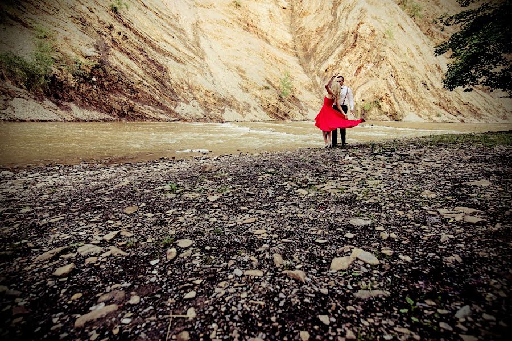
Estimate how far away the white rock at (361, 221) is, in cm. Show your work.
Edges: (348, 221), (371, 223)
Real size: about 32.2 cm
Size in the image = sqrt((371 - 348)^2 + (223 - 221)^2) = 23 px
Focal length: about 210 px
Depth = focal length * real size / size in the image = 210 * 32.2 / 23 = 294.0 cm
